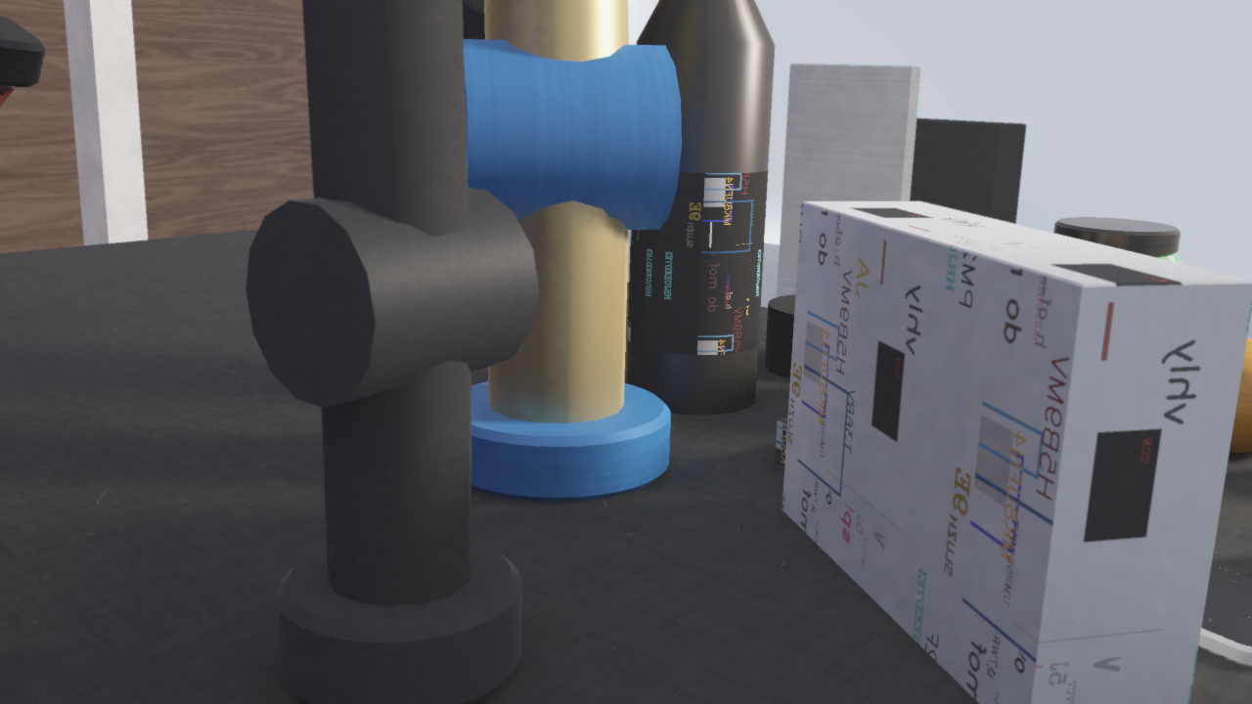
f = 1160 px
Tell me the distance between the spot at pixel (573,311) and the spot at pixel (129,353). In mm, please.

Roughly 437 mm

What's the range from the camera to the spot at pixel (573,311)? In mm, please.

Roughly 594 mm

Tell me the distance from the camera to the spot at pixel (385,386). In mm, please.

Roughly 373 mm

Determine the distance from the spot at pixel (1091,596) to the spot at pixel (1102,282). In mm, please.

Roughly 103 mm

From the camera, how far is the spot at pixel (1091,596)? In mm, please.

Roughly 376 mm

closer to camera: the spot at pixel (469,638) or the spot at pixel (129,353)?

The spot at pixel (469,638)

